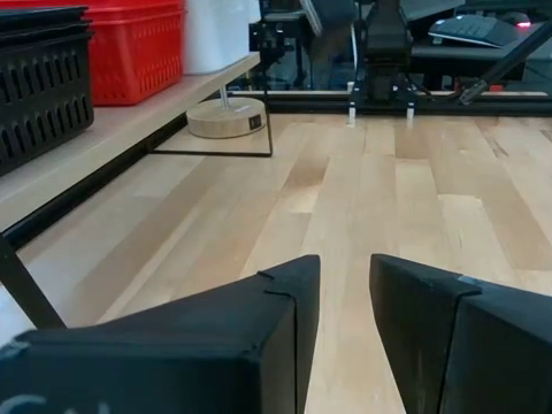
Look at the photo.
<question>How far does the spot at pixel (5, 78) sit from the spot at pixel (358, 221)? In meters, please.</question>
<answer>approx 0.347 m</answer>
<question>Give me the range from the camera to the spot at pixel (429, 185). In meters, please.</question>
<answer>The spot at pixel (429, 185) sits about 0.502 m away.</answer>
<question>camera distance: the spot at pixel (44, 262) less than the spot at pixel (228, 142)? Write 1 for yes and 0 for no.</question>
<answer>1</answer>
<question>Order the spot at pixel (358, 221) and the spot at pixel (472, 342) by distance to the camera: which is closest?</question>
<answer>That would be the spot at pixel (472, 342).</answer>
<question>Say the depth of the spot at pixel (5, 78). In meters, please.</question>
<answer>0.193 m, roughly.</answer>
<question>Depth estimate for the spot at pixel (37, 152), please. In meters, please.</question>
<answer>The camera is 0.214 m from the spot at pixel (37, 152).</answer>
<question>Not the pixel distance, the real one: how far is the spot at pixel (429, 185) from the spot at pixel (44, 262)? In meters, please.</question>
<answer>Close to 0.474 m.</answer>
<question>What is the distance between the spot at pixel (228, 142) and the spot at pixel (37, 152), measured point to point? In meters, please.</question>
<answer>Just about 0.487 m.</answer>
